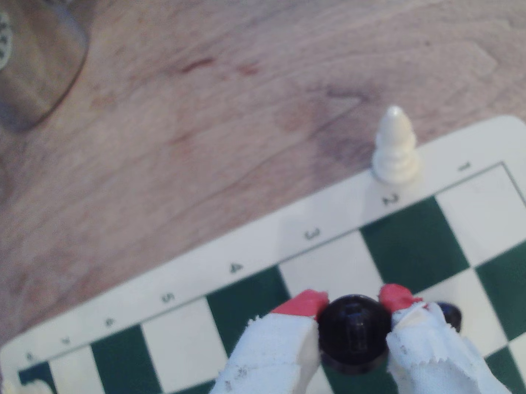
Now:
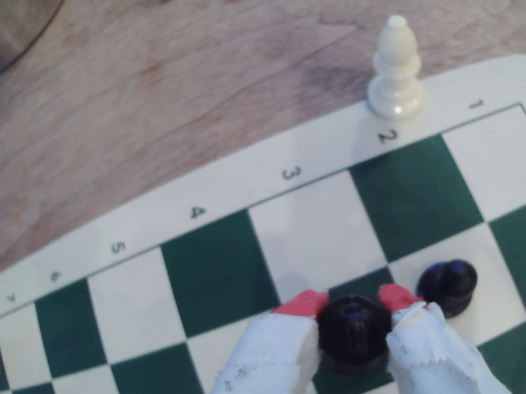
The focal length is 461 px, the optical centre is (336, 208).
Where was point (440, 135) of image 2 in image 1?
[434, 196]
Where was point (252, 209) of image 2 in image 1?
[282, 265]
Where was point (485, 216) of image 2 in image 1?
[471, 263]
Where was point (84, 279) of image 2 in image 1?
[138, 324]
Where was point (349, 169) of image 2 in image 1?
[359, 229]
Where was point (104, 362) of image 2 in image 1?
[160, 392]
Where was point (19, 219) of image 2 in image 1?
[67, 271]
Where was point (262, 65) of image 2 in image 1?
[281, 137]
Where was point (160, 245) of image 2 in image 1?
[205, 296]
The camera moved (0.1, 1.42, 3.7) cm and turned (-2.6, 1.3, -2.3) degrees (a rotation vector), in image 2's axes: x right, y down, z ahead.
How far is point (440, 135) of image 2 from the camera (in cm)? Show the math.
Match in image 1: (434, 196)
Lens distortion: small
Corrected for the turn = (434, 196) rotated by (2.6, -1.3, 2.3) degrees = (424, 179)
Shift in y = 179 − 135 = 44 px
Pixels from centre = 179 − 208 = -29 px
Depth = (focal length × move down − pixels from centre × move ahead) ÷ shift = (461 × 1.42 − (-29) × 3.7) ÷ 44 = (654.62 − (-107.3)) ÷ 44 = 761.92 ÷ 44 = 17.3 cm
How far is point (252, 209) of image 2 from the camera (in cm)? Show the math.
Match in image 1: (282, 265)
Lens distortion: small
Corrected for the turn = (282, 265) rotated by (2.6, -1.3, 2.3) degrees = (270, 242)
Shift in y = 242 − 209 = 33 px
Pixels from centre = 242 − 208 = 34 px
Depth = (focal length × move down − pixels from centre × move ahead) ÷ shift = (461 × 1.42 − 34 × 3.7) ÷ 33 = (654.62 − 125.8) ÷ 33 = 528.82 ÷ 33 = 16.0 cm
